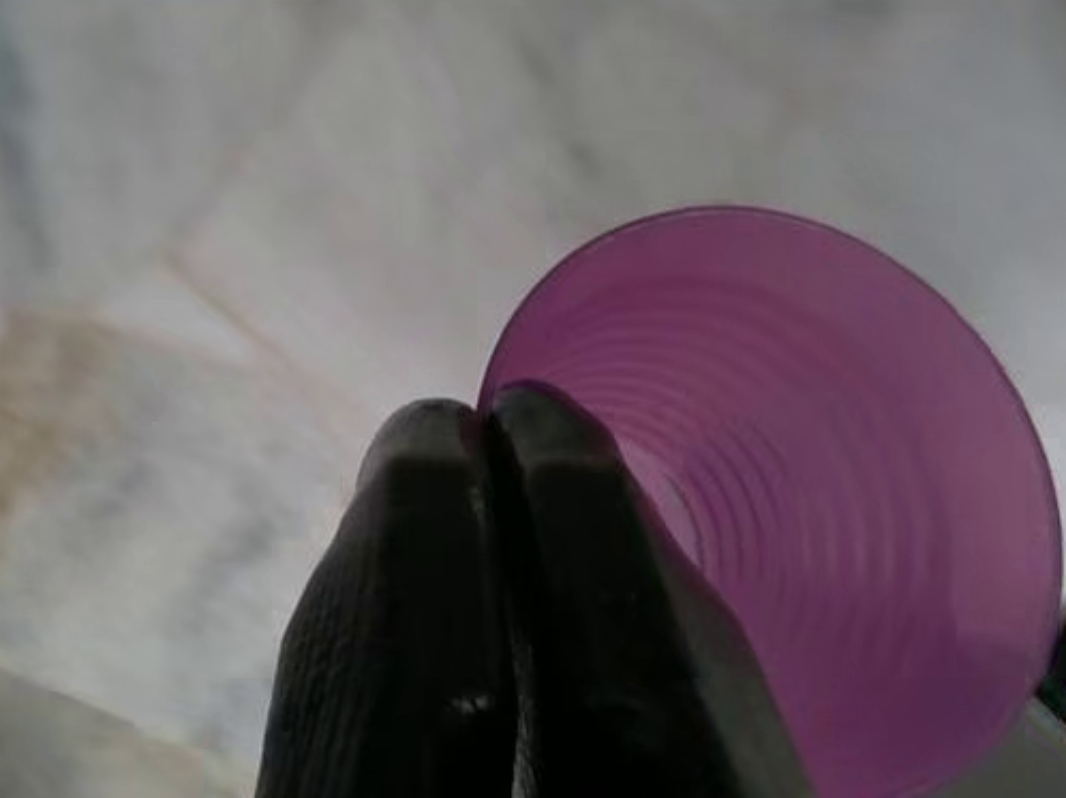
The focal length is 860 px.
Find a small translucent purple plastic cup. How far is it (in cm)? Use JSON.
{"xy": [816, 499], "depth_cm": 14.9}
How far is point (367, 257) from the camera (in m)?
0.69
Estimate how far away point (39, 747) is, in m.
0.78
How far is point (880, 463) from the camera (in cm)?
14.0
